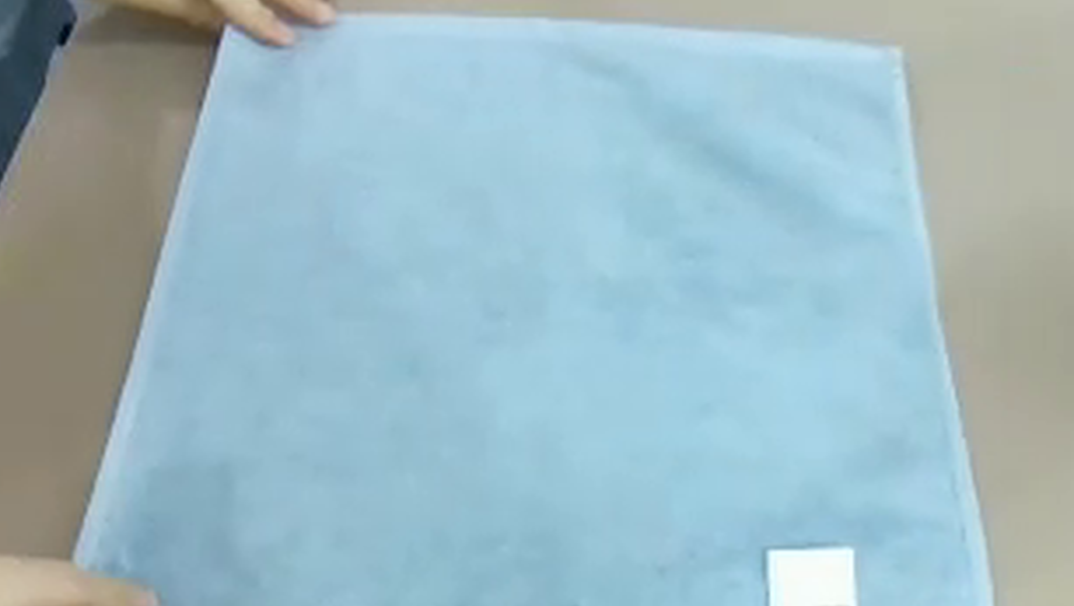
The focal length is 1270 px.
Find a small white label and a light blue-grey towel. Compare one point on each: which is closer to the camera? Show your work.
Small white label: pixel (813, 583), depth ≈ 45.4 cm
Light blue-grey towel: pixel (543, 331), depth ≈ 51.1 cm
Depths: 45.4 < 51.1
Closer: small white label
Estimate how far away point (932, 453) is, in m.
0.49
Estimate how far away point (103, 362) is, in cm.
49.7
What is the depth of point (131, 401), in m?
0.49
